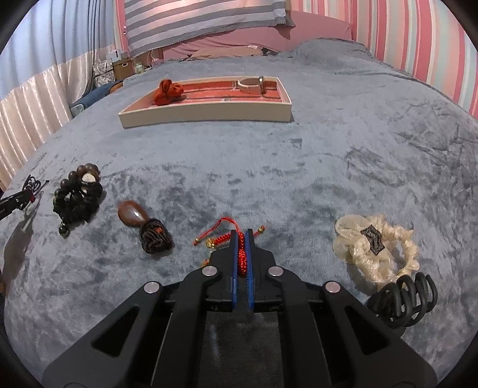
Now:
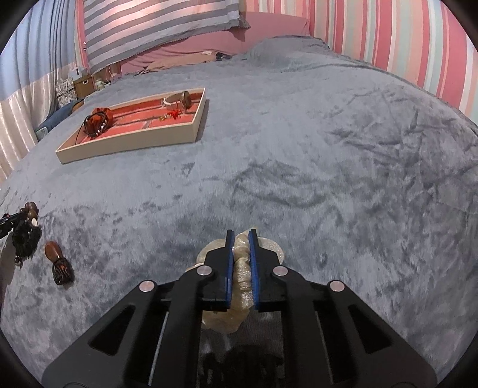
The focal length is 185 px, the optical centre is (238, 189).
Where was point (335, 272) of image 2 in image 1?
[420, 236]
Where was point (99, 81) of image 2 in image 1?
[139, 65]
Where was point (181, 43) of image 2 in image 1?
[226, 35]
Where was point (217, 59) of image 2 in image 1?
[263, 54]
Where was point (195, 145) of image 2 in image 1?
[292, 125]
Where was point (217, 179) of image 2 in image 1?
[331, 155]
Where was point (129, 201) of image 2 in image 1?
[244, 164]
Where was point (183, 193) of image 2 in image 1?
[305, 162]
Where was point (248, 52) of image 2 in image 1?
[294, 51]
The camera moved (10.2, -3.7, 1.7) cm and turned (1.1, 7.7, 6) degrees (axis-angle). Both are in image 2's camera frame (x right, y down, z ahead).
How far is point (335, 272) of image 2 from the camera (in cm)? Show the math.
Match in image 1: (420, 236)
Lens distortion: too large to triangulate
Estimated depth ≈ 12.9 cm
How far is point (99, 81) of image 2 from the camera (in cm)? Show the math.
Match in image 1: (139, 65)
Lens distortion: too large to triangulate
Estimated depth ≈ 142.0 cm
